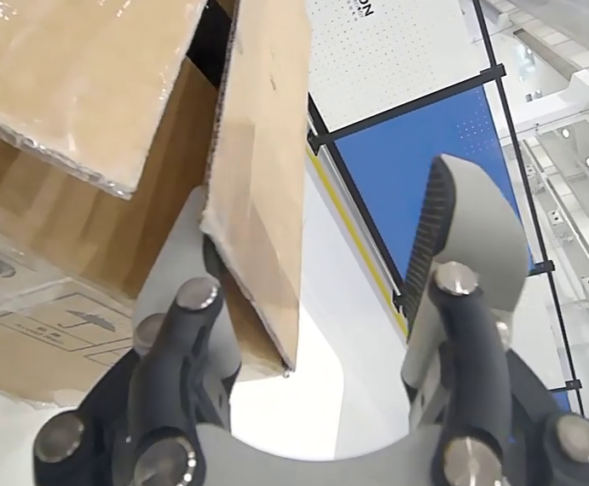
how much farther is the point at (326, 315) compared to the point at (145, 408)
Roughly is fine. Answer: 2.1 metres
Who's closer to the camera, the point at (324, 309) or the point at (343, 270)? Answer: the point at (324, 309)
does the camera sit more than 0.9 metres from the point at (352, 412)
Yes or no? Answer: yes
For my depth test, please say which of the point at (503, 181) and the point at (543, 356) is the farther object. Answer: the point at (543, 356)
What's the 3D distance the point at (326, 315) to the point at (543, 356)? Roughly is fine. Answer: 2.3 metres
